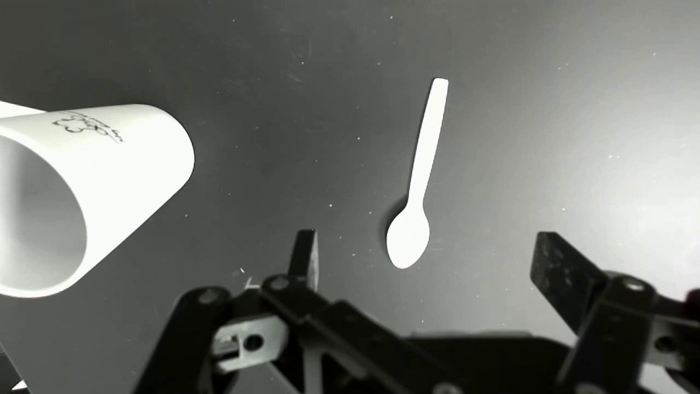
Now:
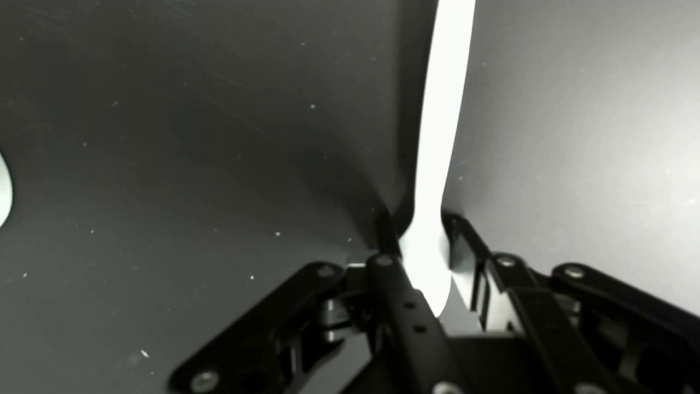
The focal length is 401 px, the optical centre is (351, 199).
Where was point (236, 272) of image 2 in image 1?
[304, 225]
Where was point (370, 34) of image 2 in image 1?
[392, 105]
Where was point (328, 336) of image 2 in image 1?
on the gripper
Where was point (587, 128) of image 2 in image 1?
[503, 163]
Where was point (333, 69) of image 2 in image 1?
[371, 120]
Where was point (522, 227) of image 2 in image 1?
[467, 215]
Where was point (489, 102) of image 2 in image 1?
[451, 144]
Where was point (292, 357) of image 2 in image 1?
on the gripper
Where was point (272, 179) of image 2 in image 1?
[332, 174]
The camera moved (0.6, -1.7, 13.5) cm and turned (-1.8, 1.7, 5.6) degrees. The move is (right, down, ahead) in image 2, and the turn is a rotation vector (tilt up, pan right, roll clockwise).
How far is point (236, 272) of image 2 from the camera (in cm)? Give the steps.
In image 1: (304, 225)
Lens distortion: small
Corrected for the turn = (304, 225) rotated by (1.8, -1.7, -5.6) degrees = (294, 218)
Shift in x = 294 - 236 = 58 px
Pixels from centre = 294 - 351 = -57 px
Depth = (focal length × move right - pixels from centre × move ahead) / shift = (401 × 0.6 - (-57) × 13.5) / 58 = (240.6 - (-769.5)) / 58 = 1010.1 / 58 = 17.4 cm
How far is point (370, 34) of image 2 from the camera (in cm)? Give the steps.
In image 1: (392, 105)
Lens distortion: small
Corrected for the turn = (392, 105) rotated by (1.8, -1.7, -5.6) degrees = (370, 89)
Shift in y = 89 - 34 = 55 px
Pixels from centre = 89 - 199 = -110 px
Depth = (focal length × move down - pixels from centre × move ahead) / shift = (401 × (-1.7) - (-110) × 13.5) / 55 = (-681.7 - (-1485)) / 55 = 803.3 / 55 = 14.6 cm
